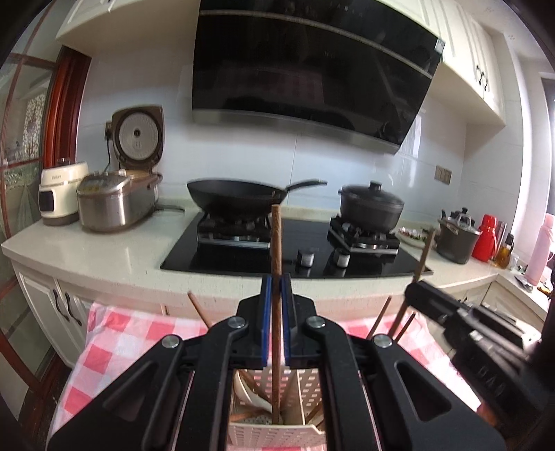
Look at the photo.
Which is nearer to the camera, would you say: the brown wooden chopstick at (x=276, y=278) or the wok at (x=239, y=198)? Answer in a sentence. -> Looking at the brown wooden chopstick at (x=276, y=278) and the wok at (x=239, y=198), the camera sits closer to the brown wooden chopstick.
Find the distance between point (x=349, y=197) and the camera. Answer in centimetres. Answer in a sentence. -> In this image, the depth of point (x=349, y=197) is roughly 65.8 cm.
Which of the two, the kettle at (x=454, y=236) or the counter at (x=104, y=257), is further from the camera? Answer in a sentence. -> Seen from the camera, of the kettle at (x=454, y=236) and the counter at (x=104, y=257) the further one is the kettle.
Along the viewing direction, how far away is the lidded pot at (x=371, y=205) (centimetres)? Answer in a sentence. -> The distance from the camera to the lidded pot at (x=371, y=205) is 61.5 cm.
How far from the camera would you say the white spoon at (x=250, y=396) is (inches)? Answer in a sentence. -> From the lens, the white spoon at (x=250, y=396) is about 7.5 in away.
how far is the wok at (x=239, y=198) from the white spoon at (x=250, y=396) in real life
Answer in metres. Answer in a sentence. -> The distance separating the white spoon at (x=250, y=396) and the wok at (x=239, y=198) is roughly 0.433 m.
